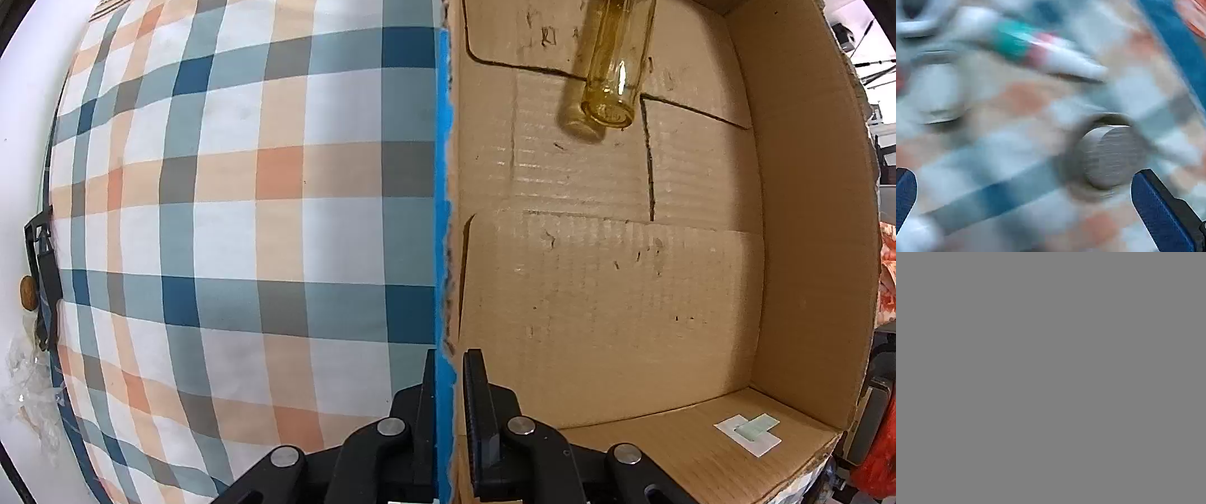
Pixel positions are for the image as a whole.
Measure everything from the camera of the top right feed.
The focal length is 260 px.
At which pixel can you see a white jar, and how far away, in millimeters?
(939, 92), 225 millimeters

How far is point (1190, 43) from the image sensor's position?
25.0cm

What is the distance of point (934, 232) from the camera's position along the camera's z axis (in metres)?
0.236

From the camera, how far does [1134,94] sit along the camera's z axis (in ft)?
0.810

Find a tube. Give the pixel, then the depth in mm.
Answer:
[1041,46], 219 mm

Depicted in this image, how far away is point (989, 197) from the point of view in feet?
0.785

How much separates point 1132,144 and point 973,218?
0.164 meters

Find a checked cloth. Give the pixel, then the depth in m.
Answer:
(1024, 231), 0.242 m

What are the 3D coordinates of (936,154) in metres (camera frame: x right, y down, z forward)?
(-0.111, 0.030, 0.236)

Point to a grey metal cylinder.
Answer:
(1109, 155)

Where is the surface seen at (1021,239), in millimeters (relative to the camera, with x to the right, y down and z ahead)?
(-26, 114, 242)

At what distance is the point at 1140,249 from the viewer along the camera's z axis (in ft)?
0.844

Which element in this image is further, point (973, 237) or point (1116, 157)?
point (973, 237)

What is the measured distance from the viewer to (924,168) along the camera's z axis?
23.5 centimetres

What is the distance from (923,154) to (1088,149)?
0.159m

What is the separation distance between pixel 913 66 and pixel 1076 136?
0.581 feet

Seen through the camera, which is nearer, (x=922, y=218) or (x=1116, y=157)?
(x=1116, y=157)

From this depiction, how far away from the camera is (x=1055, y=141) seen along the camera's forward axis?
24.2 centimetres

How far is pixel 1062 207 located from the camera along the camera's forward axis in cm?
24.5

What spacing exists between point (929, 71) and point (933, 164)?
0.091 metres
